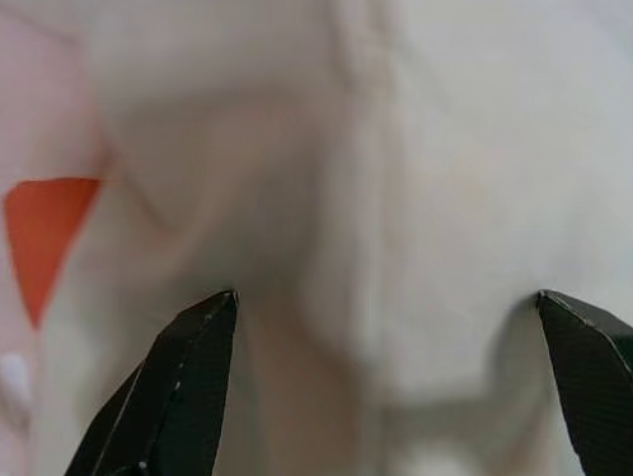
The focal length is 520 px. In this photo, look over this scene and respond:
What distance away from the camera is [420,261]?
0.299 ft

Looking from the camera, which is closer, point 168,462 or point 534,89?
point 168,462

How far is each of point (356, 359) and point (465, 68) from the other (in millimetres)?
57

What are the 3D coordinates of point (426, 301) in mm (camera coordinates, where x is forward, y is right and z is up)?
(93, 20, -12)

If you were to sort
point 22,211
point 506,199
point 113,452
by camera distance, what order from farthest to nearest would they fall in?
point 22,211, point 506,199, point 113,452

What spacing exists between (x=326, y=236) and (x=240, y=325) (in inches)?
1.16

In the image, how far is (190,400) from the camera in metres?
0.082

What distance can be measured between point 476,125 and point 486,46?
18 mm

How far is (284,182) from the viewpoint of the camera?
0.306 ft

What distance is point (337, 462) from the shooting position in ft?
0.333

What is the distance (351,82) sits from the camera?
0.086 meters

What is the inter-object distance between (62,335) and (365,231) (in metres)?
0.097

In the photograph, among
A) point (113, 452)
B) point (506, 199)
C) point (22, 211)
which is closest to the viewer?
point (113, 452)

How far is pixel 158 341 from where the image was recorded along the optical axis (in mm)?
88

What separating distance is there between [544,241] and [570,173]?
0.016 metres

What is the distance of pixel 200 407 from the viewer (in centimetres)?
8.6

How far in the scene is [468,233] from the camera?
9.4 centimetres

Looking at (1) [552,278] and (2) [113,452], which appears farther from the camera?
(1) [552,278]

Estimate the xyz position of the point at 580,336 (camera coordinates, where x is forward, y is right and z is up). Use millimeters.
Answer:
(90, 48, -18)

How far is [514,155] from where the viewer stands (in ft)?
0.325

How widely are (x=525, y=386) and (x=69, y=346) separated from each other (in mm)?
114

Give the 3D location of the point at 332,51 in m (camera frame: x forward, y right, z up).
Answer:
(0.088, 0.003, 0.032)

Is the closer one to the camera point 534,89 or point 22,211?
point 534,89
